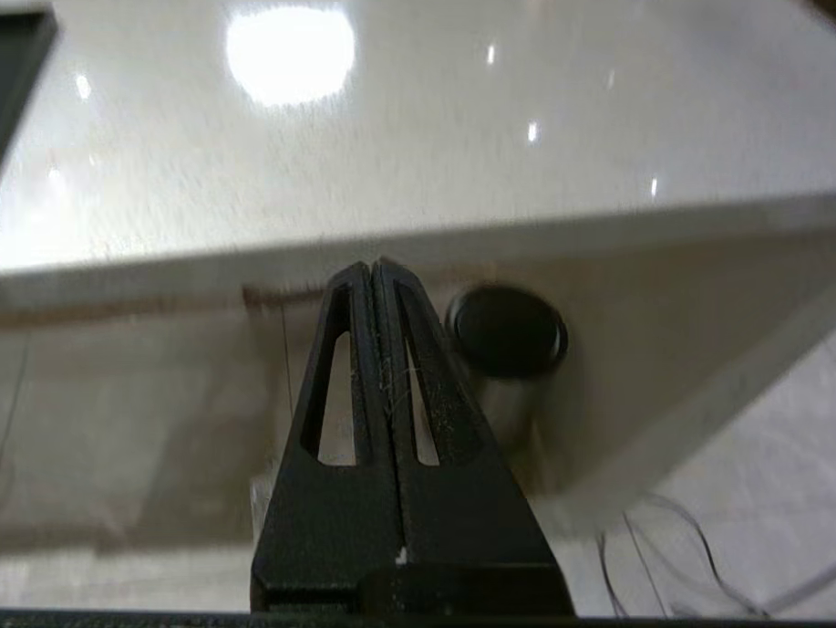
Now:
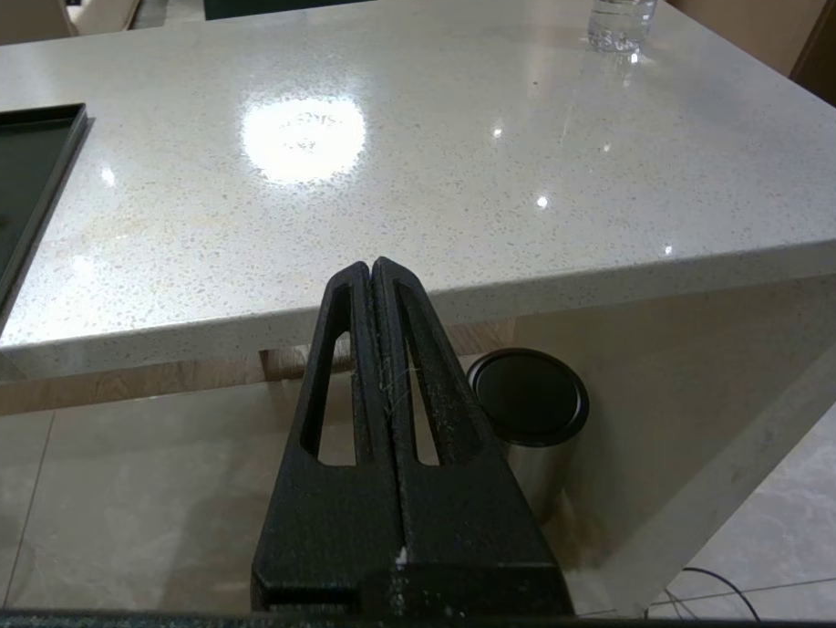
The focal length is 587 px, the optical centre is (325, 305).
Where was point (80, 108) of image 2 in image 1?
[45, 12]
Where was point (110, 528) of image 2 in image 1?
[90, 447]
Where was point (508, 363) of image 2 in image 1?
[489, 299]
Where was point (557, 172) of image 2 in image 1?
[560, 102]
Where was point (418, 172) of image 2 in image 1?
[415, 99]
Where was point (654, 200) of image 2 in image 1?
[660, 140]
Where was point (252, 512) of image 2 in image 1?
[230, 435]
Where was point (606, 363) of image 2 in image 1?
[588, 301]
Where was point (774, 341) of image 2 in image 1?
[759, 288]
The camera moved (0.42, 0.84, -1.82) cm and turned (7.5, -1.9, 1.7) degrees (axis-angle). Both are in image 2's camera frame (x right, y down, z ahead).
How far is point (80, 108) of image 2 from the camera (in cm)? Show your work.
In image 1: (45, 12)
Lens distortion: small
With the camera's turn undone = (45, 12) rotated by (-7.5, 1.9, -1.7) degrees = (76, 113)
Parallax in y = 113 - 108 = 5 px, too small to triangulate
Depth: about 60.7 cm
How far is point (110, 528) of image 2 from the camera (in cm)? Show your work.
In image 1: (90, 447)
Lens distortion: small
With the camera's turn undone = (90, 447) rotated by (-7.5, 1.9, -1.7) degrees = (109, 536)
Parallax in y = 536 - 528 = 8 px, too small to triangulate
Depth: about 119.3 cm
